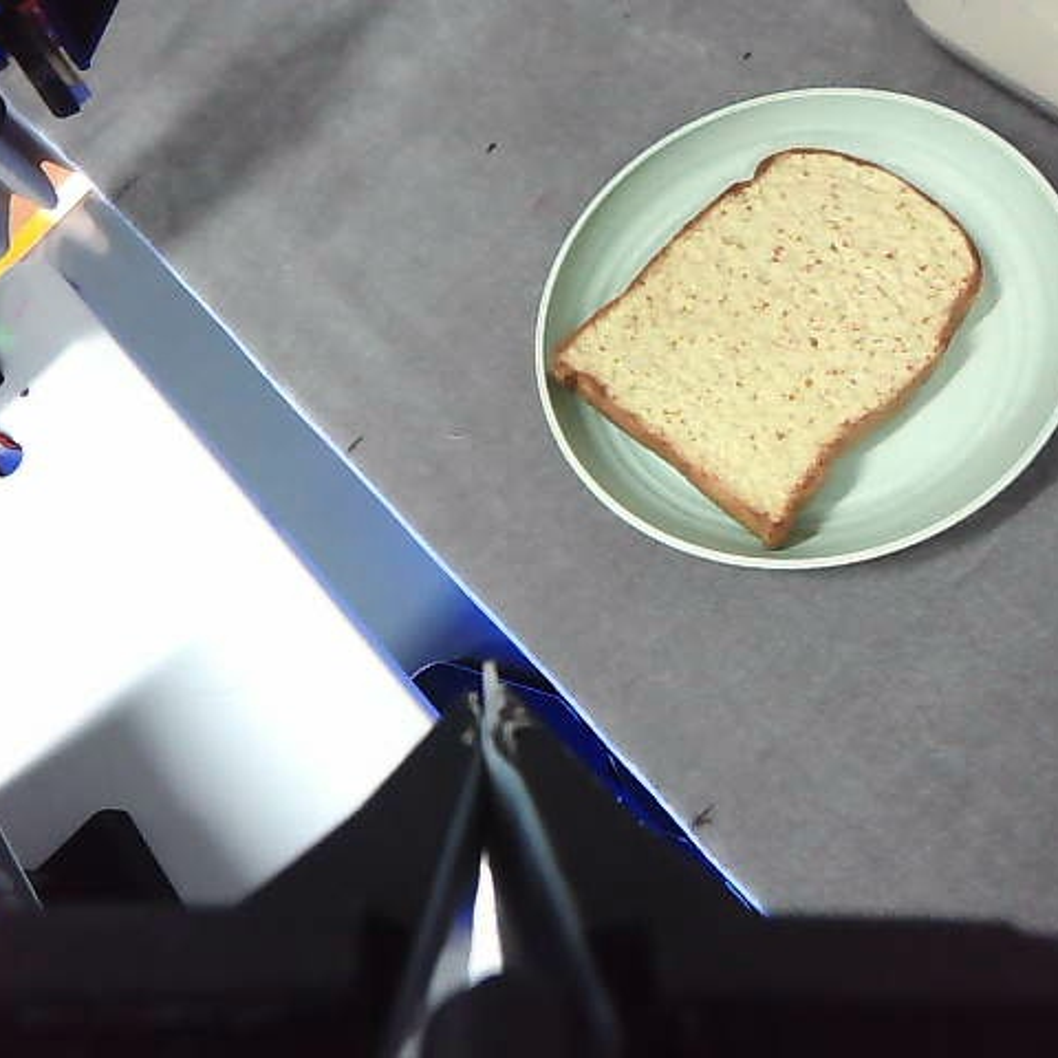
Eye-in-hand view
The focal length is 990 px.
Estimate how far from the lens the bread is.
a: 82 cm
b: 175 cm
c: 18 cm
d: 39 cm
Answer: d
Tell me how far into the scene the plate sits, measured from the camera.
a: 23 cm
b: 56 cm
c: 36 cm
Answer: c
Set the gripper width for the bread: how wide is it?
a: 7 cm
b: 2 cm
c: 14 cm
d: 4 cm
Answer: c
